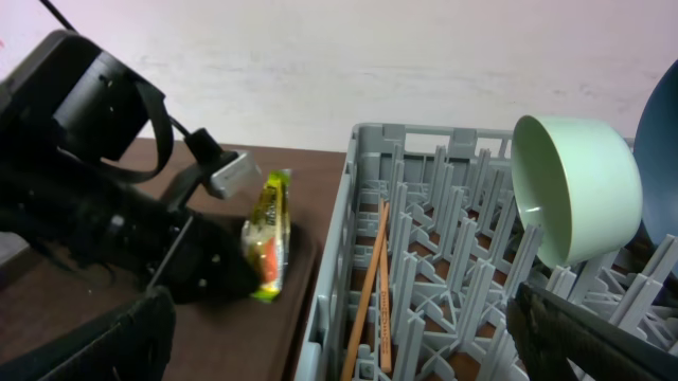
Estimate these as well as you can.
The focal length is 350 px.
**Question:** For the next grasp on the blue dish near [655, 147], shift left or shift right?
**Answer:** right

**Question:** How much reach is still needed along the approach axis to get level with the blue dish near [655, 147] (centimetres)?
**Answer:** 21.5

